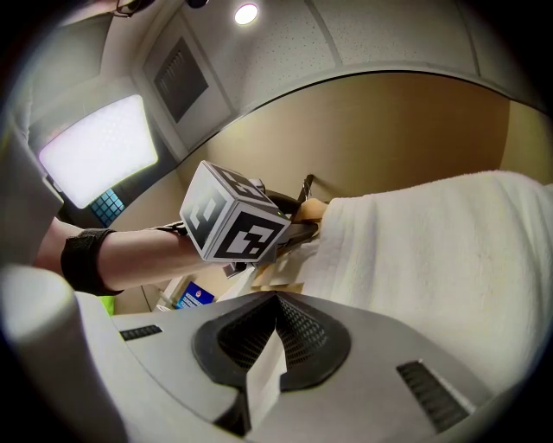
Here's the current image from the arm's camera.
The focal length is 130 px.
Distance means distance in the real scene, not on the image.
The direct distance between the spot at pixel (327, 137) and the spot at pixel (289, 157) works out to 6 in.
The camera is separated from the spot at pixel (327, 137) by 14 in.
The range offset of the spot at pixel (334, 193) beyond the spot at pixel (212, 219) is 16 in.
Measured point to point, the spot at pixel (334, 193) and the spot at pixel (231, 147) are 19 in apart.
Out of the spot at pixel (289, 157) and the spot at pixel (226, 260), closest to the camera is the spot at pixel (226, 260).
